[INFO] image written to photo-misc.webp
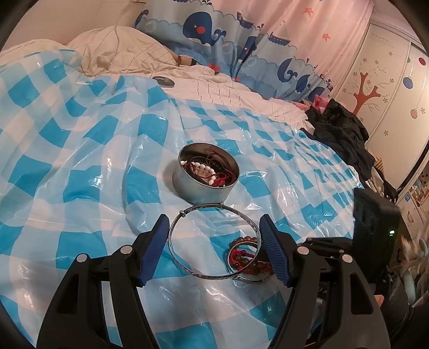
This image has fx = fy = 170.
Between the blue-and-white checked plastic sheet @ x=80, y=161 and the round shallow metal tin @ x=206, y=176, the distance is 20.4 centimeters.
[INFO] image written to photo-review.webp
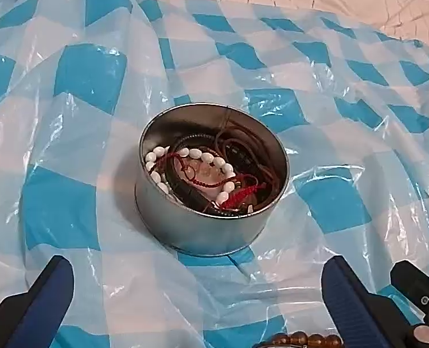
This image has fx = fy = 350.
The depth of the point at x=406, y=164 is 32.9 centimeters.
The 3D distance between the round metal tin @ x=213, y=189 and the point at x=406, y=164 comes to 21.6 centimeters.
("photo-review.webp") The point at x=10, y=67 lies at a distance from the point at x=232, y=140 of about 18.5 centimeters.
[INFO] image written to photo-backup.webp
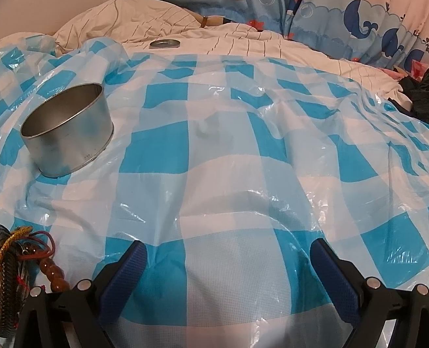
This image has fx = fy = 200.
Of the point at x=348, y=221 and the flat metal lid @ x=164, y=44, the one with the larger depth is the flat metal lid @ x=164, y=44.
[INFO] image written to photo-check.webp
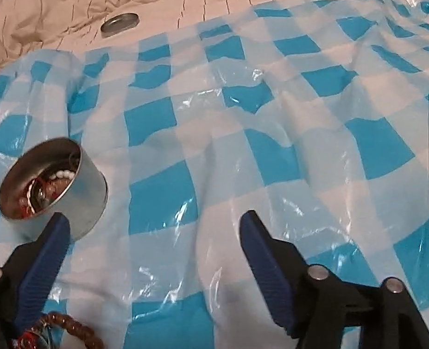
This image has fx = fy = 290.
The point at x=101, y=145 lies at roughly 29.0 centimeters from the camera.
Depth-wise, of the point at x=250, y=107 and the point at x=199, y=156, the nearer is the point at x=199, y=156.
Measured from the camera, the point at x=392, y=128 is 22.1 centimeters away.
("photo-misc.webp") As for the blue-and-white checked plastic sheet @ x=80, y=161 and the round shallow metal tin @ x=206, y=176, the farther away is the round shallow metal tin.
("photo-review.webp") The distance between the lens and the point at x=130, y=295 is 18.9 centimeters.
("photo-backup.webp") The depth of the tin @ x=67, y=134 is 13.0 centimeters.
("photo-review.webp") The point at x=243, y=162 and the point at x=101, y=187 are 10.6 centimeters apart.
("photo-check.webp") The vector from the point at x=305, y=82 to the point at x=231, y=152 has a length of 14.3 centimeters.
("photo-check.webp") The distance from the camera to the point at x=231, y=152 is 21.7 centimeters.
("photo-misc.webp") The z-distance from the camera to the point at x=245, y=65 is 92.6 centimeters.
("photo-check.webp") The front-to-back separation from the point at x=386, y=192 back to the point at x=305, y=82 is 10.0 centimeters.
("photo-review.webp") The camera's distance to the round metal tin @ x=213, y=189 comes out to 25.3 centimeters.
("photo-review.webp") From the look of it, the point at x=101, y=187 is 23.0 centimeters from the camera.
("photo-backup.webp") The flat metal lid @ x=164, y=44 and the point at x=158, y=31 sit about 20.5 centimeters from each other.
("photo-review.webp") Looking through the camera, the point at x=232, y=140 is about 27.0 centimeters away.
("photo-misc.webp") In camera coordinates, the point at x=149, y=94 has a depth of 31.7 centimeters.
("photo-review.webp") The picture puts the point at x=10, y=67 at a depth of 23.5 centimeters.
